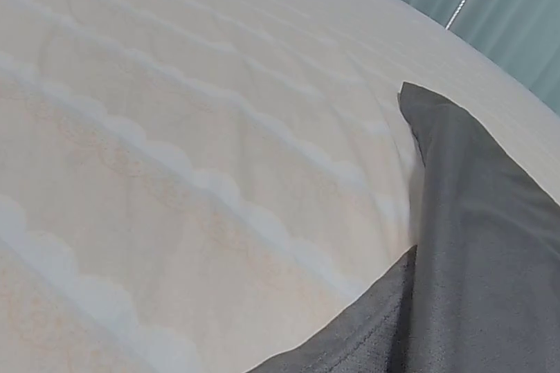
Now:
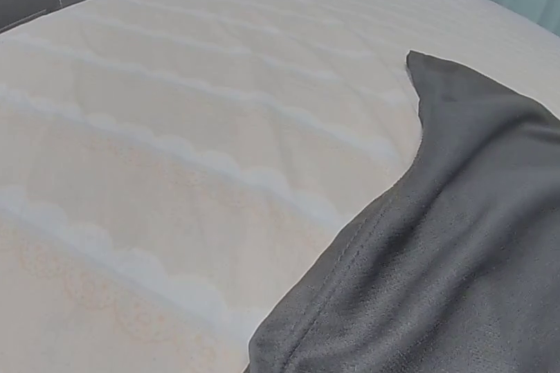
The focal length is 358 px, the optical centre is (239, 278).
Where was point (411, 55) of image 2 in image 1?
[405, 87]
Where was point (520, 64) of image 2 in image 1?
[505, 122]
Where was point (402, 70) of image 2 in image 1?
[391, 102]
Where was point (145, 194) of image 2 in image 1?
[77, 175]
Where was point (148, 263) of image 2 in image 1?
[60, 254]
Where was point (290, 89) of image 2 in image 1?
[267, 96]
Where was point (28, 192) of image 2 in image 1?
out of view
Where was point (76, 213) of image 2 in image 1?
out of view
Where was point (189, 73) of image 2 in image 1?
[164, 58]
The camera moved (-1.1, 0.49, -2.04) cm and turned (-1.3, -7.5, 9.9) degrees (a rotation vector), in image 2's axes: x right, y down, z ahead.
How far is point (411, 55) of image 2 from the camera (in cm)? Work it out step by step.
Match in image 1: (405, 87)
Lens distortion: too large to triangulate
Depth ≈ 29.7 cm
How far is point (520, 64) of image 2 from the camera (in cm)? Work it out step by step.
Match in image 1: (505, 122)
Lens distortion: too large to triangulate
Depth ≈ 40.1 cm
